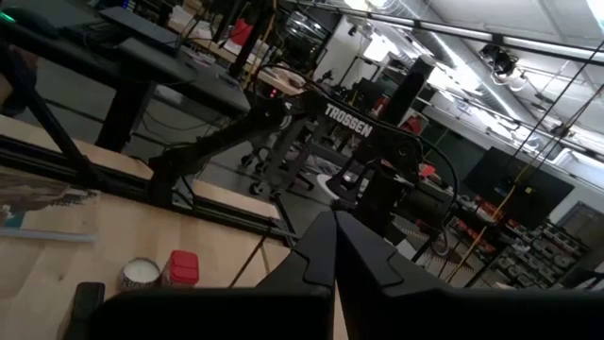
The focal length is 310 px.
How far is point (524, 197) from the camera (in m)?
2.253
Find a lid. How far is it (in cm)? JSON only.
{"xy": [183, 275], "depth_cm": 48.8}
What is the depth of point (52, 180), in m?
0.614
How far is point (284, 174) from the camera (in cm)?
300.2
